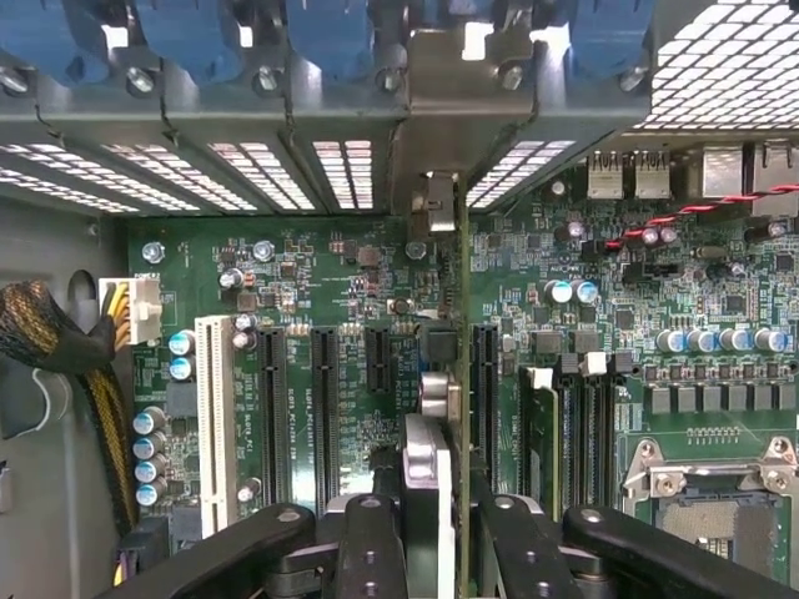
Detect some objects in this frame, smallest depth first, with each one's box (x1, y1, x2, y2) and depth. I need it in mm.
- white power connector: [99, 278, 162, 346], 174 mm
- white expansion slot: [195, 316, 238, 538], 178 mm
- cylindrical capacitor: [218, 268, 243, 290], 181 mm
- cylindrical capacitor: [167, 329, 195, 357], 182 mm
- cylindrical capacitor: [169, 357, 195, 382], 183 mm
- cylindrical capacitor: [132, 432, 166, 460], 183 mm
- cylindrical capacitor: [135, 453, 167, 483], 183 mm
- cylindrical capacitor: [136, 477, 167, 507], 183 mm
- cylindrical capacitor: [132, 406, 166, 436], 184 mm
- cylindrical capacitor: [544, 281, 573, 304], 187 mm
- black memory slot: [257, 328, 292, 505], 187 mm
- cylindrical capacitor: [237, 478, 261, 503], 187 mm
- cylindrical capacitor: [571, 280, 599, 304], 188 mm
- black expansion slot: [471, 324, 499, 492], 188 mm
- black expansion slot: [365, 327, 392, 394], 188 mm
- black memory slot: [311, 327, 340, 517], 188 mm
- cylindrical capacitor: [655, 329, 685, 353], 190 mm
- cylindrical capacitor: [687, 329, 715, 353], 190 mm
- cylindrical capacitor: [754, 328, 788, 352], 191 mm
- cylindrical capacitor: [719, 328, 752, 352], 192 mm

